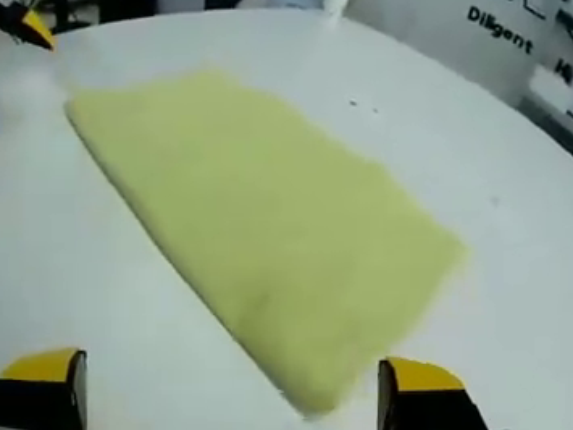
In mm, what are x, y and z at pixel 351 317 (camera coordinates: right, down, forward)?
(41, 62, 202)

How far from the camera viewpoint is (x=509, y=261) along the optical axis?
29.6cm

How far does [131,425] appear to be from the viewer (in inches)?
5.24

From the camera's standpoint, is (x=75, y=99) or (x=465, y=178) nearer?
(x=75, y=99)

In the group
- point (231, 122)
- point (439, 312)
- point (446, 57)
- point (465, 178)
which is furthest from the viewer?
point (446, 57)

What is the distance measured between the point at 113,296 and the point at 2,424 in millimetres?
138

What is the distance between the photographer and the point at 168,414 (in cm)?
14.3

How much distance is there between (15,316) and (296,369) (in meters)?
0.166

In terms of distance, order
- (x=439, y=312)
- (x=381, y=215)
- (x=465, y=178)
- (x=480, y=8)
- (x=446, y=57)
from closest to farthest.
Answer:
1. (x=439, y=312)
2. (x=381, y=215)
3. (x=465, y=178)
4. (x=480, y=8)
5. (x=446, y=57)

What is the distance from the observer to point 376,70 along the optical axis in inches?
23.33

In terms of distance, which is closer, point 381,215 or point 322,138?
point 381,215

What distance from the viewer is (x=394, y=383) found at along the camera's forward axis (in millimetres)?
91

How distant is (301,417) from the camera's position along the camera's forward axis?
0.160m

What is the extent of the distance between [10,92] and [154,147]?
0.807 feet

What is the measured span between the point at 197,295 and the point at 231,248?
3.9 cm

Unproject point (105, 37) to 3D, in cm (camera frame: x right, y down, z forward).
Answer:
(-30.0, -30.8, 46.9)

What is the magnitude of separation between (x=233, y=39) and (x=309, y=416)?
0.577 meters

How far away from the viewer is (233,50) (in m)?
0.499

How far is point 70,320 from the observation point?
160 millimetres

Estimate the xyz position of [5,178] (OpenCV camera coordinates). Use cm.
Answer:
(-23.3, -2.9, 21.4)

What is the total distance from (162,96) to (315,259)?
0.818 feet

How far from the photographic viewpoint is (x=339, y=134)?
371mm

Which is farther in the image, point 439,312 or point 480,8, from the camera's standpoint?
point 480,8
